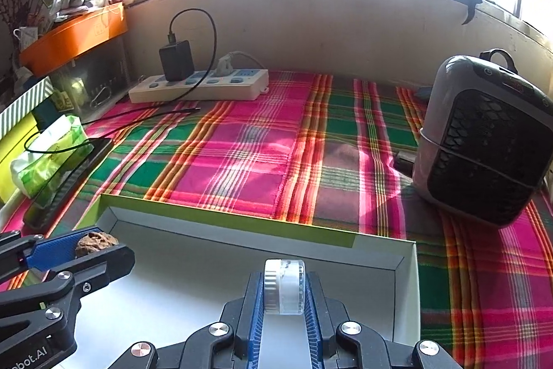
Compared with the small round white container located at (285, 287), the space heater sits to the right in the photo.
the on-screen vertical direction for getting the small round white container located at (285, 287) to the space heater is up
